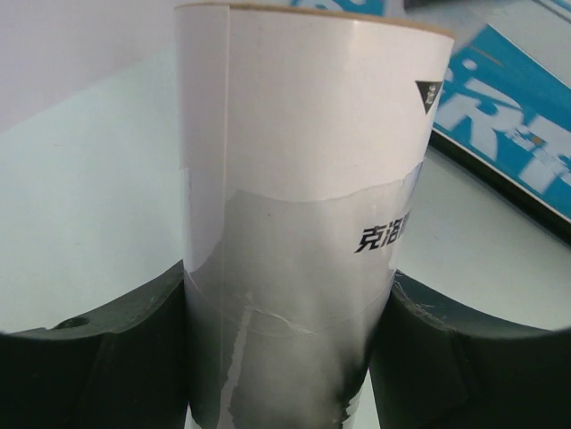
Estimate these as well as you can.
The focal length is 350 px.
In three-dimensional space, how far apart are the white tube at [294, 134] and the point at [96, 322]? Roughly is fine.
6 centimeters.
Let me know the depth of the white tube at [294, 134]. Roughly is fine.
7 centimeters.
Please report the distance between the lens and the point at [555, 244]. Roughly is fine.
37 centimeters.
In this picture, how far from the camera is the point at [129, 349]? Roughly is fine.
8 centimeters.
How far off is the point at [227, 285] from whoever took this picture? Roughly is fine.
8 centimeters.
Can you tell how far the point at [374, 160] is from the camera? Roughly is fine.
7 centimeters.
